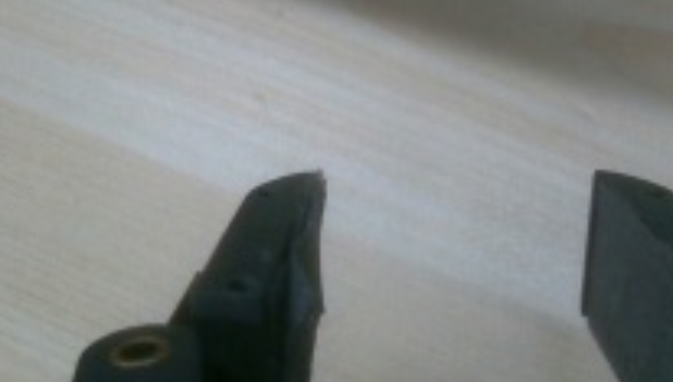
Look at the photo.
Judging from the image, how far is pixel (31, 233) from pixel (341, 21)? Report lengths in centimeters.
Approximately 8.8 centimetres.

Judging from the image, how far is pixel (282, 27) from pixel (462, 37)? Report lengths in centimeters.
Approximately 4.4 centimetres.

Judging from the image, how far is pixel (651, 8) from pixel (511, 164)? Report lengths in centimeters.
Approximately 5.0 centimetres.

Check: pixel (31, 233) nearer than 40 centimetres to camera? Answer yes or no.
Yes.

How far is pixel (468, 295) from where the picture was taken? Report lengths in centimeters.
Somewhere near 14.3 centimetres.

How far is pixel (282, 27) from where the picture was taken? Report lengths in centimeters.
Roughly 17.5 centimetres.

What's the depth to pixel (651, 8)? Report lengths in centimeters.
Depth: 15.6 centimetres.

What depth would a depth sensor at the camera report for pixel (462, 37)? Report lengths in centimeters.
16.4 centimetres or so.

